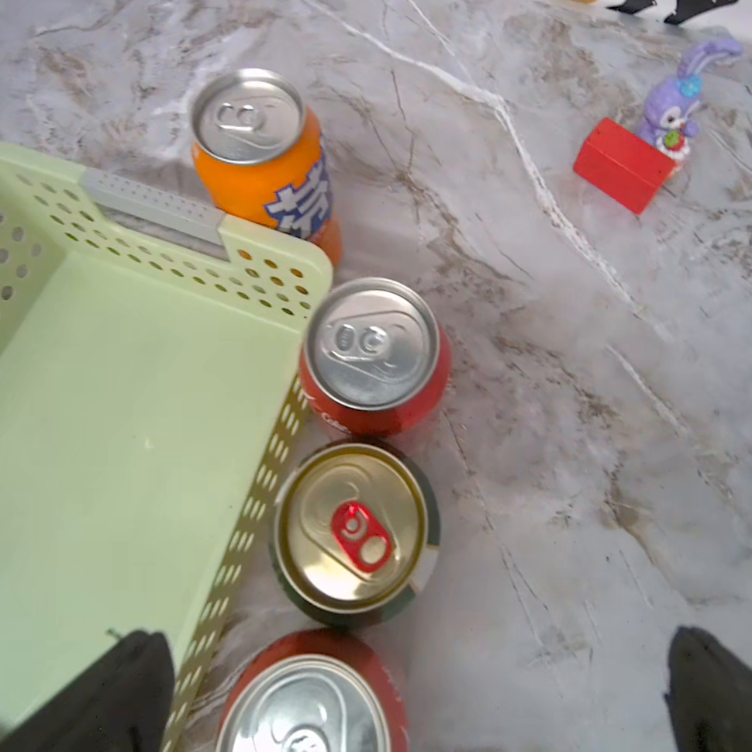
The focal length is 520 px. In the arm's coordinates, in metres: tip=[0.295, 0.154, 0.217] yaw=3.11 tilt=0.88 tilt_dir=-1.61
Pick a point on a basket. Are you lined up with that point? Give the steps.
Basket: at (73, 421)
Spot straight below the gripper: (417, 623)
Error right in the image ≈ -0.204 m
Error up in the image ≈ 0.098 m
Image right, in the arm's axes = (cos(yaw), sin(yaw)) = (cos(3.11), sin(3.11)) = (-1.000, 0.032)
Image up, in the arm's axes = (-sin(yaw), cos(yaw)) = (-0.032, -1.000)
Move = error right × image right + error up × image up = -0.204 × (-1.000, 0.032) + 0.098 × (-0.032, -1.000) = (0.201, -0.105) m
New position = tip + move = (0.295, 0.154) + (0.201, -0.105) = (0.496, 0.049) m
Distance to move = √(0.201² + (-0.105)²) = 0.227 m
Lined up (within 0.02 m)? 0.227 ≥ 0.02, so no
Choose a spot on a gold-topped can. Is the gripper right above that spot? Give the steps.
Gold-topped can: at (350, 529)
Spot straight below the gripper: (417, 623)
Error right in the image ≈ -0.025 m
Error up in the image ≈ 0.030 m
Image right, in the arm's axes = (cos(yaw), sin(yaw)) = (cos(3.11), sin(3.11)) = (-1.000, 0.032)
Image up, in the arm's axes = (-sin(yaw), cos(yaw)) = (-0.032, -1.000)
Move = error right × image right + error up × image up = -0.025 × (-1.000, 0.032) + 0.030 × (-0.032, -1.000) = (0.024, -0.031) m
New position = tip + move = (0.295, 0.154) + (0.024, -0.031) = (0.319, 0.123) m
Distance to move = √(0.024² + (-0.031)²) = 0.039 m
Lined up (within 0.02 m)? 0.039 ≥ 0.02, so no
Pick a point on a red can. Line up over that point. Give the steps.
Red can: at (312, 734)
Spot straight below the gripper: (417, 623)
Error right in the image ≈ -0.033 m
Error up in the image ≈ -0.027 m
Image right, in the arm's axes = (cos(yaw), sin(yaw)) = (cos(3.11), sin(3.11)) = (-1.000, 0.032)
Image up, in the arm's axes = (-sin(yaw), cos(yaw)) = (-0.032, -1.000)
Move = error right × image right + error up × image up = -0.033 × (-1.000, 0.032) + (-0.027) × (-0.032, -1.000) = (0.034, 0.026) m
New position = tip + move = (0.295, 0.154) + (0.034, 0.026) = (0.329, 0.180) m
Distance to move = √(0.034² + 0.026²) = 0.043 m
Lined up already (within 0.02 m)? 0.043 ≥ 0.02, so no
